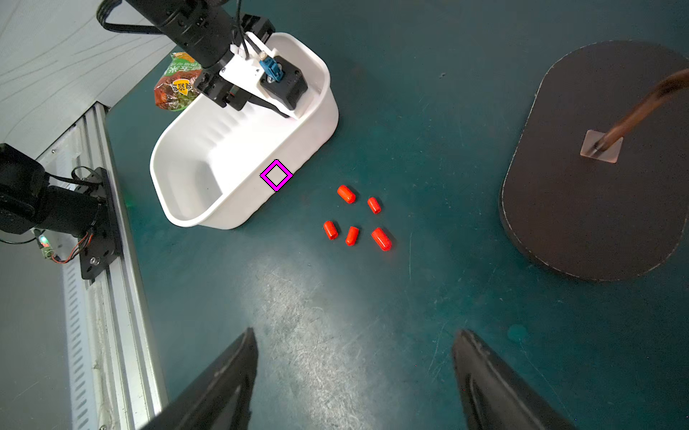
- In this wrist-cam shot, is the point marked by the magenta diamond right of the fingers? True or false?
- False.
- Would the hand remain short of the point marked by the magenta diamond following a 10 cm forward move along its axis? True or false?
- True.
